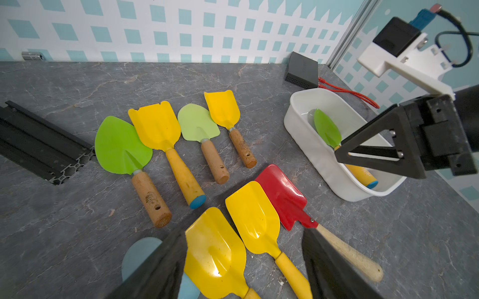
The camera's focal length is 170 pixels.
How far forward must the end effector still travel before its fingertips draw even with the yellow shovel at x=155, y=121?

Approx. 22.9cm

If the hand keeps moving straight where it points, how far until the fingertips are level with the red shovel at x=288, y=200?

Approx. 15.5cm

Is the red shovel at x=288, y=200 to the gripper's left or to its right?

Right

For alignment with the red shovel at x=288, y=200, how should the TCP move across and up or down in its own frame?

Right: 8.1cm, then down: 12.5cm

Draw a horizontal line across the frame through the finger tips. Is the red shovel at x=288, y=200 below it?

No

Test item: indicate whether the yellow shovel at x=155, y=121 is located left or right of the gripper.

Left

